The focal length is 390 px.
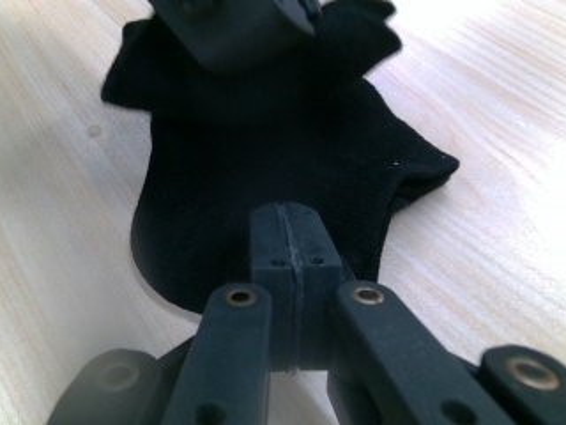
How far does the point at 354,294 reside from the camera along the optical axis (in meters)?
0.06

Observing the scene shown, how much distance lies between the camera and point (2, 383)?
0.09m

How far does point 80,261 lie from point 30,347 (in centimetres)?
2.7

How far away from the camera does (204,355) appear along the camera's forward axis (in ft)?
0.17

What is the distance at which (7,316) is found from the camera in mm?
101

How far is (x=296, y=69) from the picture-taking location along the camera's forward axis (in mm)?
97

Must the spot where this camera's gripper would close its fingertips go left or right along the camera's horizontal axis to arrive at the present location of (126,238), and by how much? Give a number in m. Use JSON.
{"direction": "left", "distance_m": 0.046}

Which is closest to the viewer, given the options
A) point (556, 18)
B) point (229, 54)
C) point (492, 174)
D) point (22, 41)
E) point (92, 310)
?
point (229, 54)

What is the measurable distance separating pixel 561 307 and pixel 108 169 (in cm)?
14.6

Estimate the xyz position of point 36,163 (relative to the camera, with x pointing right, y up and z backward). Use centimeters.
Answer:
(-8.7, 1.7, -12.8)

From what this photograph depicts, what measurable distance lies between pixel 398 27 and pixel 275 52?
0.13 meters

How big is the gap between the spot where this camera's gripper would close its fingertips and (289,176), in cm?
1.8

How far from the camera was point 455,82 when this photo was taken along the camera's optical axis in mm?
164

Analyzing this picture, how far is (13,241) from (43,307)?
26 millimetres

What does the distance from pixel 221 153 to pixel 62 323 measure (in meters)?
0.07

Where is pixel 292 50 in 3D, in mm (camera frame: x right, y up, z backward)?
(2, 38, -91)

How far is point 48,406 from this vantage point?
91 millimetres

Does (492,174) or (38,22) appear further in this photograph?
(38,22)

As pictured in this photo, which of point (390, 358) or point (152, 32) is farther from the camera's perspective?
point (152, 32)

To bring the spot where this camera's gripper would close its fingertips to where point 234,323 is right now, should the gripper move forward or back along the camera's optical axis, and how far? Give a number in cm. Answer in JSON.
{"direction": "back", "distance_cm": 5.7}

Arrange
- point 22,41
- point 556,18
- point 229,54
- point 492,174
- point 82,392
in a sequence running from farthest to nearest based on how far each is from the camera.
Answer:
point 556,18
point 22,41
point 492,174
point 229,54
point 82,392

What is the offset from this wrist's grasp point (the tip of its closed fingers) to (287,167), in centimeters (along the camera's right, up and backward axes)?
(0.3, 2.0, -0.6)

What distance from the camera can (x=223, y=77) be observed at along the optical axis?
9.7 cm

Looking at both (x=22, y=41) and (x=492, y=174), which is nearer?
(x=492, y=174)

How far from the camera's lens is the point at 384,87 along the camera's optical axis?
160 mm

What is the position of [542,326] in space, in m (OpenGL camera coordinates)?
(0.071, -0.032, -0.113)
